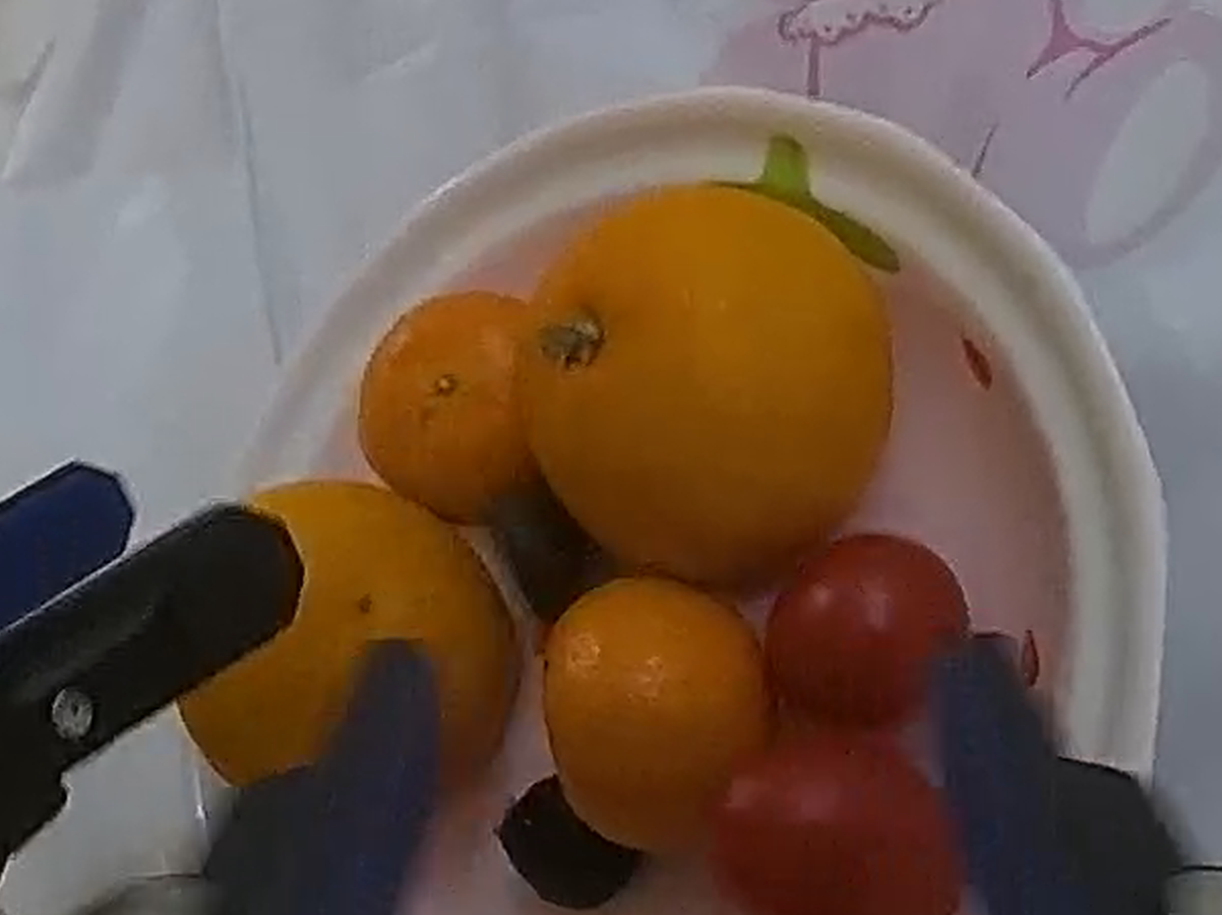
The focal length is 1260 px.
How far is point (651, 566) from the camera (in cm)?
19.4
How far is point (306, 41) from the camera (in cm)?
31.5
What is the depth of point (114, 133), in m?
0.348
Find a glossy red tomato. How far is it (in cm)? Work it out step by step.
Location: (873, 608)
Edges: (809, 714), (919, 542)
Size in the image = sqrt((919 - 809)^2 + (714 - 542)^2) = 204 px
Real size ≈ 2.9 cm
Depth = focal length * real size / size in the image = 1260 * 2.9 / 204 = 17.9 cm
